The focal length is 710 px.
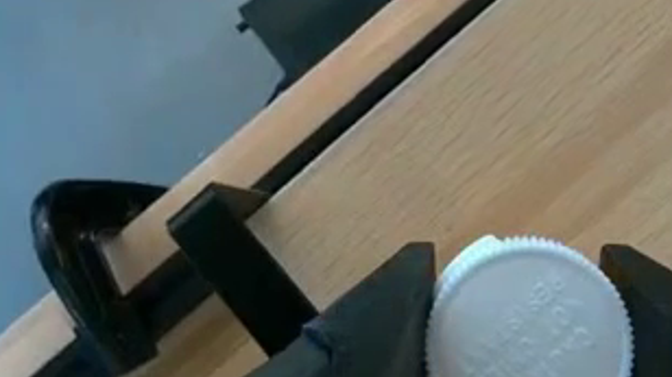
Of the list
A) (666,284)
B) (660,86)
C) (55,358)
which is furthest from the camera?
(55,358)

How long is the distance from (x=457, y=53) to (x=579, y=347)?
0.083 metres

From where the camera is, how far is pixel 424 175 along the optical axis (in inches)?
5.95

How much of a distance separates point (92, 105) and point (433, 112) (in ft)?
3.875

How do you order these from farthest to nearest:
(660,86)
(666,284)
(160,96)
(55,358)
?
1. (160,96)
2. (55,358)
3. (660,86)
4. (666,284)

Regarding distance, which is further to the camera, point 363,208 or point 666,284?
point 363,208

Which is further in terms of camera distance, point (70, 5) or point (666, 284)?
point (70, 5)

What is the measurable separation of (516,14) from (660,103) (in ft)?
0.120

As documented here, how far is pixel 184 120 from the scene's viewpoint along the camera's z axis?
1211 mm

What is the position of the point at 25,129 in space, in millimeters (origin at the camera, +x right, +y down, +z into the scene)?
(-505, -100, 1276)

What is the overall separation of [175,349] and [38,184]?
1040 millimetres

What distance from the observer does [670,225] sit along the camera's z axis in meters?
0.139

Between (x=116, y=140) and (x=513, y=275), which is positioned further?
(x=116, y=140)

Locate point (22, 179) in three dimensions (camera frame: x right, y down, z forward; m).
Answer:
(-0.505, -0.017, 1.272)

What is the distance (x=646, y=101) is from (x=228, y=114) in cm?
108.4

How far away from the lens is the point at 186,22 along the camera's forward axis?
1221 mm

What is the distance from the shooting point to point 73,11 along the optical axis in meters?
1.268

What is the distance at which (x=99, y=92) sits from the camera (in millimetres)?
1250

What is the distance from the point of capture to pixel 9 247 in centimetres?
127.1

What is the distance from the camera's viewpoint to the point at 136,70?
48.68 inches

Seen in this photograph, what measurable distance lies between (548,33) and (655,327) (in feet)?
0.281

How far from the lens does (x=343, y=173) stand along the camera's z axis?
0.155 metres

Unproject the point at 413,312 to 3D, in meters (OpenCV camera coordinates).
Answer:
(0.009, 0.014, 0.081)
